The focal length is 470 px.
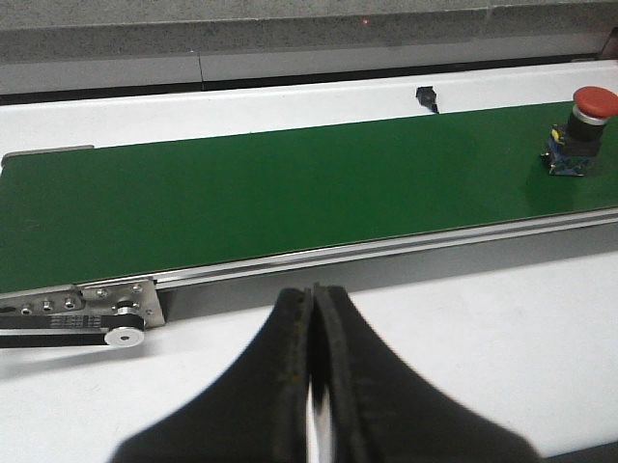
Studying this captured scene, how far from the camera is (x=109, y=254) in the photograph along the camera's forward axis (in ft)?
1.176

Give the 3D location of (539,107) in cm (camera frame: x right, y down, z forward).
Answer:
(23.9, -10.7, 49.7)

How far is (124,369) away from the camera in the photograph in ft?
1.214

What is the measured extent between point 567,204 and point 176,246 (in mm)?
327

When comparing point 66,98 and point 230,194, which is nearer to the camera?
point 230,194

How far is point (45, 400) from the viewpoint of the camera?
0.352m

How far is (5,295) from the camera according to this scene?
1.080ft

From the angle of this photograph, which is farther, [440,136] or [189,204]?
[440,136]

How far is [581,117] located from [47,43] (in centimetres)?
55.1

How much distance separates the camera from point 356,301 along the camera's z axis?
16.58 inches

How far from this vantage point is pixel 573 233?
478 millimetres

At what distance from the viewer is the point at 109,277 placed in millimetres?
345

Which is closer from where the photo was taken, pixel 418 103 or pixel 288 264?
pixel 288 264

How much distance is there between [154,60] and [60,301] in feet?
1.143

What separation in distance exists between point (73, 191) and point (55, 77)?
0.254 metres

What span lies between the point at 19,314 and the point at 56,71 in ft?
1.157

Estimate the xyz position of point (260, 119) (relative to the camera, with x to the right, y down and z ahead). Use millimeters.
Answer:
(-62, -113, 589)

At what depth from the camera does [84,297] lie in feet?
1.128

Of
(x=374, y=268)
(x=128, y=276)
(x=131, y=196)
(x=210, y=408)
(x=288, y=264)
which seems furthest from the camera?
(x=374, y=268)

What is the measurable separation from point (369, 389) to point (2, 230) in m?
0.388

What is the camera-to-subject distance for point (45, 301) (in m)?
0.335

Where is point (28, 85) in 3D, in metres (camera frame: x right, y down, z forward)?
(-0.341, -0.151, 0.579)

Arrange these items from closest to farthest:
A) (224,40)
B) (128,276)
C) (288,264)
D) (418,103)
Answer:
(128,276), (288,264), (224,40), (418,103)
